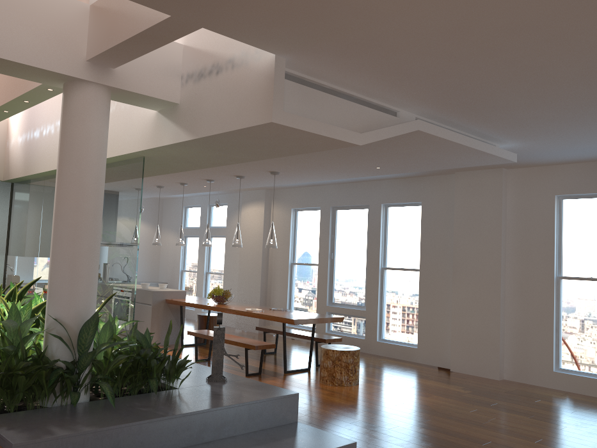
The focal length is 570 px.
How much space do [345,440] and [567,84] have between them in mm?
2940

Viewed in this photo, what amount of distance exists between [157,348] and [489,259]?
472cm

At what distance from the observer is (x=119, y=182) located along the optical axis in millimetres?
5373

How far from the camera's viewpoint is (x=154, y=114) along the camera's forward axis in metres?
4.70

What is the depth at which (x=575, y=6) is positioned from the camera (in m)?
2.79

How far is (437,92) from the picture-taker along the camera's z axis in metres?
4.28

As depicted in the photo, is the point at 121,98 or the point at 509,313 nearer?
the point at 121,98

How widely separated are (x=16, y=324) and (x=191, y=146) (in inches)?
71.6

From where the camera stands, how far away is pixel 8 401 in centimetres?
369

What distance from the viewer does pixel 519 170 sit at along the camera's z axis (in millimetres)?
7334

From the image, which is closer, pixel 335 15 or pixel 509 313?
pixel 335 15

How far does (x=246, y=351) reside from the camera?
6725 mm

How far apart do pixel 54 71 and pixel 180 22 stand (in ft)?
3.67

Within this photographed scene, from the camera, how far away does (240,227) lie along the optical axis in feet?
36.8

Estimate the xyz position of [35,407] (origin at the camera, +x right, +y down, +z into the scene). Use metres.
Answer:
(-1.76, 1.22, 3.79)

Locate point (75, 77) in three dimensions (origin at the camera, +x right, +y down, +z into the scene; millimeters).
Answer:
(-1531, -1002, 3866)

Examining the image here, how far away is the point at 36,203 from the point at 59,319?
11.8ft

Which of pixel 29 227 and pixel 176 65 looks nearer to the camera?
pixel 176 65

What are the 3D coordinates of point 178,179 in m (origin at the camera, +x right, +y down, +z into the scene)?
(-1.81, -0.67, 8.53)

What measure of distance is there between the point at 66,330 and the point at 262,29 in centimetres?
236

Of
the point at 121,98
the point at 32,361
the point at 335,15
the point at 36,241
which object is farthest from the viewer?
the point at 36,241

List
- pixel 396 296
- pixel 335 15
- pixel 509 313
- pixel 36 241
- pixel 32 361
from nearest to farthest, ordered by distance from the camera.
1. pixel 335 15
2. pixel 32 361
3. pixel 36 241
4. pixel 509 313
5. pixel 396 296

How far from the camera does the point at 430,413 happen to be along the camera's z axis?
5.45m
